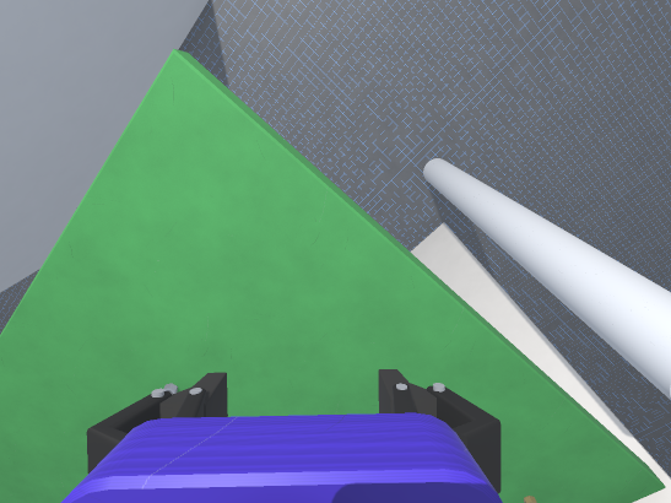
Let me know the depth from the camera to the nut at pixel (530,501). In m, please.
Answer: The depth of the nut at pixel (530,501) is 0.444 m.
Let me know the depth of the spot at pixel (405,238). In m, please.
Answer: The depth of the spot at pixel (405,238) is 1.301 m.
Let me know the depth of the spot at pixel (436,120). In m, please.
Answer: The depth of the spot at pixel (436,120) is 1.112 m.
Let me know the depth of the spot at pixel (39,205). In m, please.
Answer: The depth of the spot at pixel (39,205) is 0.949 m.
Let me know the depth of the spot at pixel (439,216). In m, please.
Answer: The depth of the spot at pixel (439,216) is 1.263 m.
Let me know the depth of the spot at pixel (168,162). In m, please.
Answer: The depth of the spot at pixel (168,162) is 0.253 m.
